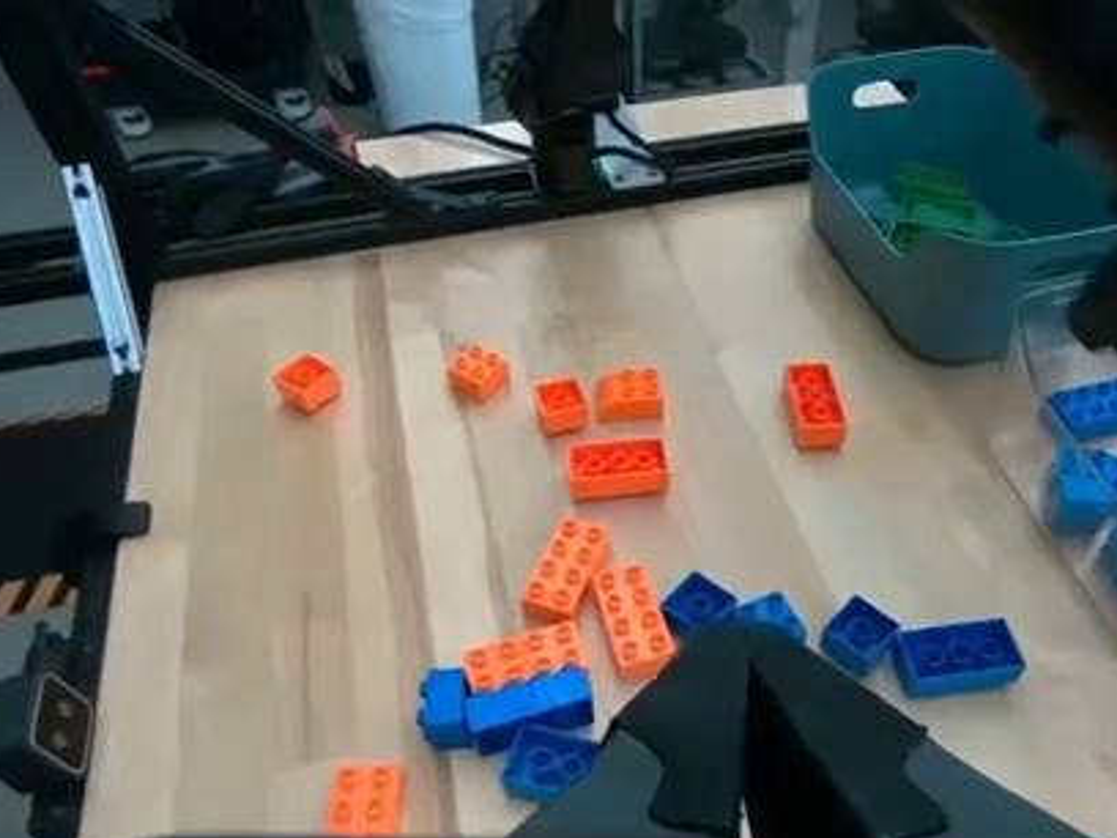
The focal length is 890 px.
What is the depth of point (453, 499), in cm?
58.0
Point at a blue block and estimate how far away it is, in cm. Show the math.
Pixel: (959, 658)
Opposite edges: (896, 666), (1018, 650)
Apparent size = sqrt((1018 - 896)^2 + (666 - 650)^2) = 123 px
Actual size: about 6.8 cm
Depth = focal length * actual size / apparent size = 890 * 6.8 / 123 = 49.2 cm
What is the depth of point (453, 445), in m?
0.613
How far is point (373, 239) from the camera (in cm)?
75.8
